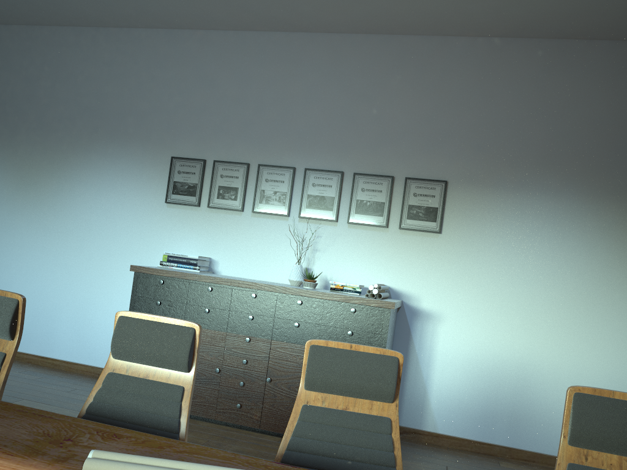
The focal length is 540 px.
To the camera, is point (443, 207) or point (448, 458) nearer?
point (448, 458)

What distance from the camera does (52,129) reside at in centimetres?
596

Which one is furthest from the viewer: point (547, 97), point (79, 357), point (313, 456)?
point (79, 357)

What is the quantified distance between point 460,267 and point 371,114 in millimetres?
1660

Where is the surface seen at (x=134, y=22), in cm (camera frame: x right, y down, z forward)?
(-187, -248, 566)

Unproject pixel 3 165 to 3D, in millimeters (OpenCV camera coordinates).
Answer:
(-3474, -1062, 6089)

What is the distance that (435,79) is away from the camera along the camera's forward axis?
16.5 feet

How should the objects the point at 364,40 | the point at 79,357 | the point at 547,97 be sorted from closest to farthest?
the point at 547,97 < the point at 364,40 < the point at 79,357

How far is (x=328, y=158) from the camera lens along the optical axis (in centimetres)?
522

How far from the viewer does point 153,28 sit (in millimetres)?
5736

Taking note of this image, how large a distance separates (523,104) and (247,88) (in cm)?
263

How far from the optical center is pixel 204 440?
414cm

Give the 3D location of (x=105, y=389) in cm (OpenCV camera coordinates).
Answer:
(-85, 53, 223)

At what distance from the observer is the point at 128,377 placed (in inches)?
88.1

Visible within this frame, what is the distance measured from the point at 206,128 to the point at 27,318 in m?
2.86

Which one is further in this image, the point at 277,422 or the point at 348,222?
the point at 348,222

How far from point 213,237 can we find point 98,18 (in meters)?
2.62

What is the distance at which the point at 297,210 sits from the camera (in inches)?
208

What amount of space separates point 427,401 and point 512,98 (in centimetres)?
283

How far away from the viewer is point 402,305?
4.99 metres

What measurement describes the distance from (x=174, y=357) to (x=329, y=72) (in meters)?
3.86

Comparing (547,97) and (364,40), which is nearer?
(547,97)

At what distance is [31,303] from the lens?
5.91 meters
